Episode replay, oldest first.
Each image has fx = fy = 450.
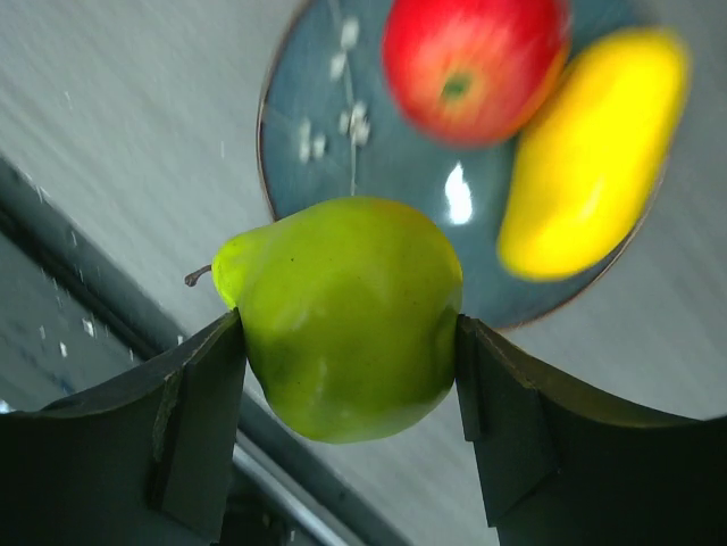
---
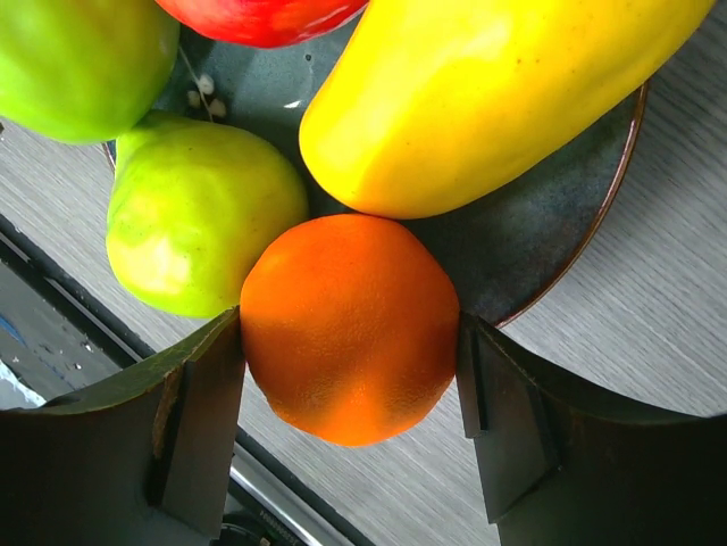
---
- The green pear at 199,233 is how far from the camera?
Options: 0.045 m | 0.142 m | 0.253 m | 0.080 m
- 0.142 m
